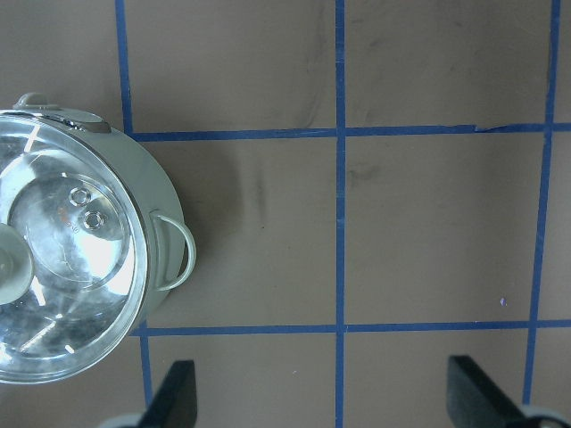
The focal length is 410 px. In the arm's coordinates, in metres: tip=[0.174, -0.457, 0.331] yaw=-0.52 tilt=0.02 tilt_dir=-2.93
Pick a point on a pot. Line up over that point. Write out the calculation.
Pot: pixel (95, 235)
Where the gripper would land: (303, 232)
Error right in the picture ≈ -0.219 m
Error up in the picture ≈ 0.008 m
Picture right, in the arm's axes = (cos(yaw), sin(yaw)) = (cos(-0.52), sin(-0.52)) = (0.868, -0.497)
Picture up, in the arm's axes = (-sin(yaw), cos(yaw)) = (0.497, 0.868)
Move = error right × picture right + error up × picture up = -0.219 × (0.868, -0.497) + 0.008 × (0.497, 0.868) = (-0.186, 0.116) m
New position = tip + move = (0.174, -0.457) + (-0.186, 0.116) = (-0.012, -0.341) m
Length of the move = √((-0.186)² + 0.116²) = 0.219 m
Lined up already (within 0.02 m)? 0.219 ≥ 0.02, so no
